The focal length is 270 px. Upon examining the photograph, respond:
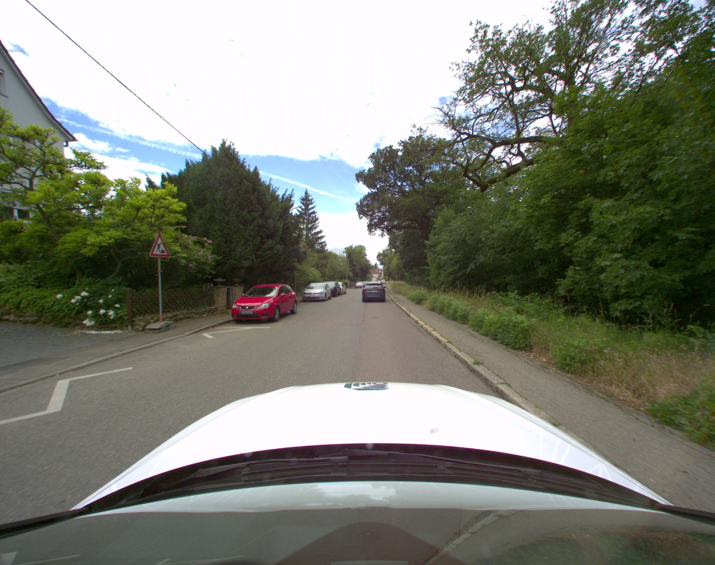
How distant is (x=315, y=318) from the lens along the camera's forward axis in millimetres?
10857

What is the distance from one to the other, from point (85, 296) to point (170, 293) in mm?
2653

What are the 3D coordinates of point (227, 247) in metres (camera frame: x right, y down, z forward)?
(-6.70, -1.62, 13.28)

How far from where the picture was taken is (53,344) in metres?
6.26

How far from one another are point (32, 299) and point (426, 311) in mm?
13217

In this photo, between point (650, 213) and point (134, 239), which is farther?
point (134, 239)

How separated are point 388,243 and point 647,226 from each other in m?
49.1

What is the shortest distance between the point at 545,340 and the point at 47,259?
15227mm

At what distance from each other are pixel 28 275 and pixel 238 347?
29.0ft

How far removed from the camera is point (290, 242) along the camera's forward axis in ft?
63.3

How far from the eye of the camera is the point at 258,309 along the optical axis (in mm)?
9680

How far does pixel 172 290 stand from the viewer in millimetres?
9860

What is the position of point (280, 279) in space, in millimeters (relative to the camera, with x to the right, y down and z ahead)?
(-6150, -137, 20032)

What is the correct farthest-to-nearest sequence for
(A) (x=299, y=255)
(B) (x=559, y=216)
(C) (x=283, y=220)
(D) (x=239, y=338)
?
(A) (x=299, y=255)
(C) (x=283, y=220)
(B) (x=559, y=216)
(D) (x=239, y=338)

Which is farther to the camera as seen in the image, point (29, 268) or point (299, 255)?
point (299, 255)

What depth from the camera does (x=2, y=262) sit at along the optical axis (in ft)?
30.8

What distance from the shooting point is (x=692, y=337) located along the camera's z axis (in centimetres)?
387

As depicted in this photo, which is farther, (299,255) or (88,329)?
(299,255)

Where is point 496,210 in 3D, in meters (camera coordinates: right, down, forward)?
(5.53, -2.88, 11.04)

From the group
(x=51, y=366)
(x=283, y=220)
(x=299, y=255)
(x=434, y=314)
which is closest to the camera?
(x=51, y=366)

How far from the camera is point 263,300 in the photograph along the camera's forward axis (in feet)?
33.0

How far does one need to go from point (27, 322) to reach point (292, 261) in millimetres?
14123

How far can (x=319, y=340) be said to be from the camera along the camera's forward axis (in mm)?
6793
